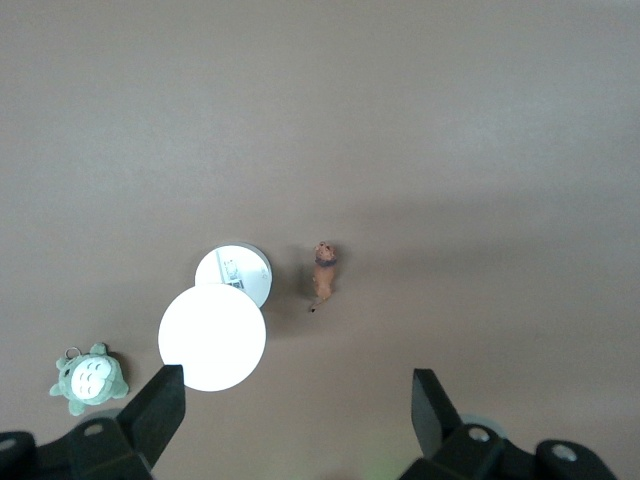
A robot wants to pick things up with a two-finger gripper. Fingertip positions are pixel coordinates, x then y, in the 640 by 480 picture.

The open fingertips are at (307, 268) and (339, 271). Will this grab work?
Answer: Yes

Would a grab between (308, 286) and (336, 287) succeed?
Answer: Yes

